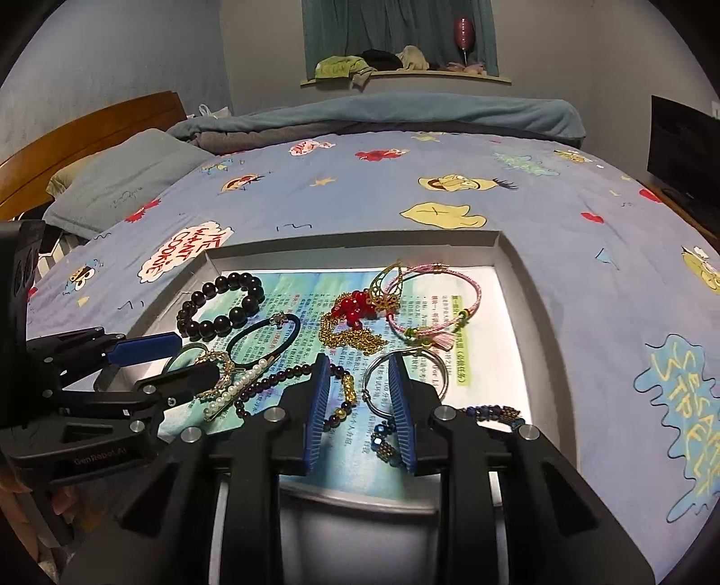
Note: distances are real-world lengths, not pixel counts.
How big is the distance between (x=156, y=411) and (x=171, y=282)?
0.575 ft

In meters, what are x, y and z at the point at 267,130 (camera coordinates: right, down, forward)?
(-0.361, -0.666, 0.936)

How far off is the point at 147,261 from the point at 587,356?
1.747ft

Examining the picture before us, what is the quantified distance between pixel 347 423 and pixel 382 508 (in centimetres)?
6.3

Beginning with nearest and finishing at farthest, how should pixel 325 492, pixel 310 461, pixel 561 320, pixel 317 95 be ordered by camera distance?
pixel 310 461
pixel 325 492
pixel 561 320
pixel 317 95

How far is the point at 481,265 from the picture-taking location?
215mm

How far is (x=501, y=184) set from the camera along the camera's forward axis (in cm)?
37.9

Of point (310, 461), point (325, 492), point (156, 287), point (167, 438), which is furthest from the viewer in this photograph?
point (156, 287)

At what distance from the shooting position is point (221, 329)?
20.2 centimetres

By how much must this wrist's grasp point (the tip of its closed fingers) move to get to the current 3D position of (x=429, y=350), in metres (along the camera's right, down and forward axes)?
(0.044, -0.002, 0.036)

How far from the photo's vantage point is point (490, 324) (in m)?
0.172

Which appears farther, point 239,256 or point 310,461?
point 239,256

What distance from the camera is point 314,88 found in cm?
170.5

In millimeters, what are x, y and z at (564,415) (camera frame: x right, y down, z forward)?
(92, 53, 88)

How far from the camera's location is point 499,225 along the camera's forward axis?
0.904ft

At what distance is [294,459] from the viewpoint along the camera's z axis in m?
0.062

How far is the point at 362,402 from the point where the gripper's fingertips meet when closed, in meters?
0.030

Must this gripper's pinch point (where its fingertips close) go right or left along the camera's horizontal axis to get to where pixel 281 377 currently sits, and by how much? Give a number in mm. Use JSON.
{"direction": "left", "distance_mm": 48}

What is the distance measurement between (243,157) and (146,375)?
88.0cm

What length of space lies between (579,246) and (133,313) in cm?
51.3

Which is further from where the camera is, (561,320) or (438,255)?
(438,255)

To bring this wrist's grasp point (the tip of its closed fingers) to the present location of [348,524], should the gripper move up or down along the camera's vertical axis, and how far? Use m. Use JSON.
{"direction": "down", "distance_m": 0.066}

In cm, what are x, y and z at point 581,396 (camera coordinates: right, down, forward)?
(13.3, 6.0, 11.4)

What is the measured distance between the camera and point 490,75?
4.616ft

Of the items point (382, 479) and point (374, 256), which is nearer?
point (382, 479)

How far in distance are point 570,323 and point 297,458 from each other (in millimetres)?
197

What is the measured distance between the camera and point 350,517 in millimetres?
95
